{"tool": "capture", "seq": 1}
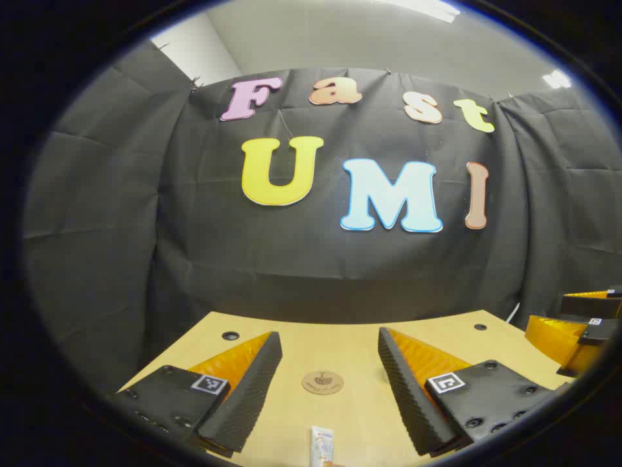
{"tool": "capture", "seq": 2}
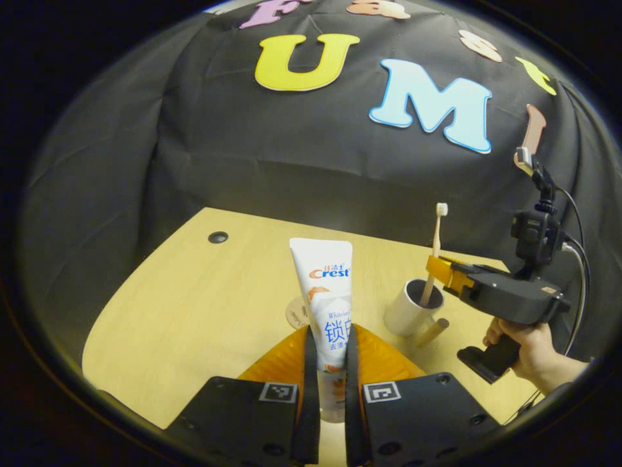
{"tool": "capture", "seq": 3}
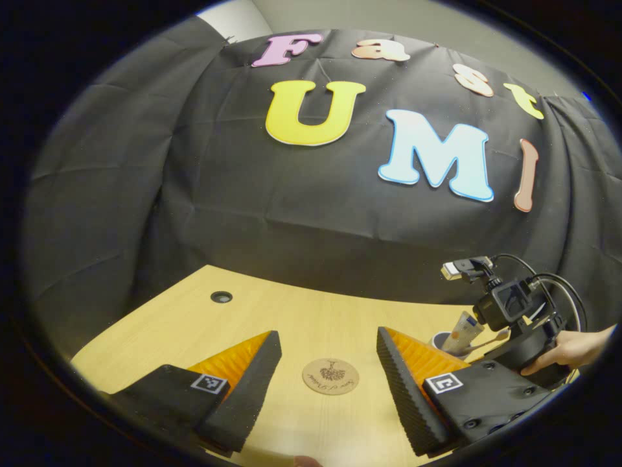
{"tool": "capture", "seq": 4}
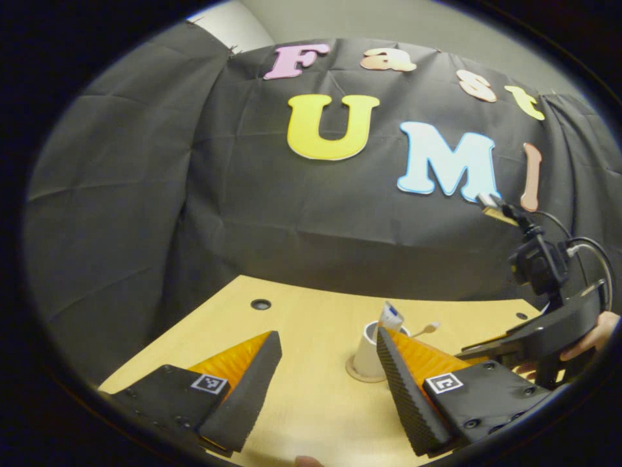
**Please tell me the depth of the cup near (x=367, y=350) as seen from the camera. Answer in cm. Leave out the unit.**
30.5

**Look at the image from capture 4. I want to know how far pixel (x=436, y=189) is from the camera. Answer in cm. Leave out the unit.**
62.5

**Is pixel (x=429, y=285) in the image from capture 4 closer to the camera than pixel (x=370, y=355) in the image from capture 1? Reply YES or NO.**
NO.

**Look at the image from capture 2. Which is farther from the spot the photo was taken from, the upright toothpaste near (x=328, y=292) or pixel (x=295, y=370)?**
upright toothpaste near (x=328, y=292)

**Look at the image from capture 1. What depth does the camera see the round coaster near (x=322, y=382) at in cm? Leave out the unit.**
39.5

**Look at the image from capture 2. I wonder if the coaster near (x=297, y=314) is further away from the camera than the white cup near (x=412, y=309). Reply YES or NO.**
YES.

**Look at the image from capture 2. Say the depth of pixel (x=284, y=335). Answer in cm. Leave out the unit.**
34.5

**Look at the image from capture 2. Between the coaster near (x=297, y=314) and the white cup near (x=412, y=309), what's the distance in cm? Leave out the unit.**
22.7

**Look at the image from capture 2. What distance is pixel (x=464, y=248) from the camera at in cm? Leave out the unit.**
64.7

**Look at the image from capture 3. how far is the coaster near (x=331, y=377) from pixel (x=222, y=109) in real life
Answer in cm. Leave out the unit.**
106.7

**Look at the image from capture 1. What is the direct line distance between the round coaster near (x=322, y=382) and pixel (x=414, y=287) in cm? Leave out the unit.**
56.7

